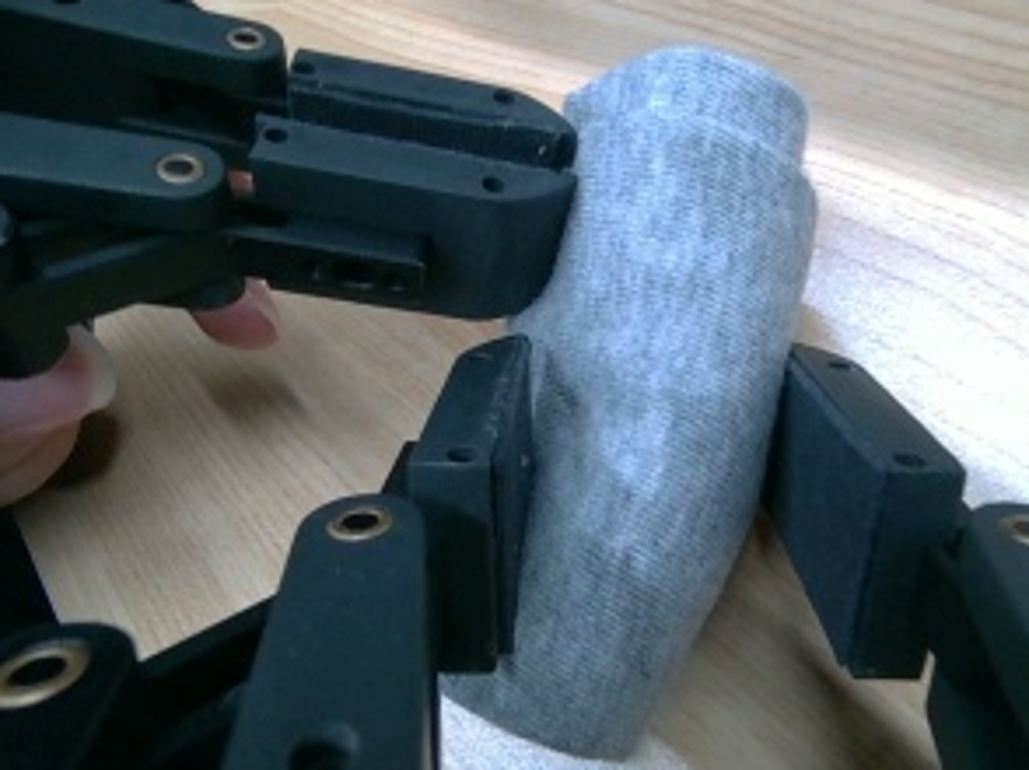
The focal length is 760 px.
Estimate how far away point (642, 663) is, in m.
0.083
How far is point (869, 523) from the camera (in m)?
0.069
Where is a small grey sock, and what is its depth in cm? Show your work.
Location: (656, 323)
Edges: (562, 747), (712, 52)
Size in the image = √((712 - 562)² + (747 - 52)²) = 711 px
Physical size ≈ 8.1 cm
Depth = focal length × physical size / size in the image = 760 × 8.1 / 711 = 8.7 cm
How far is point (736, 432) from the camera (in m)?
0.084
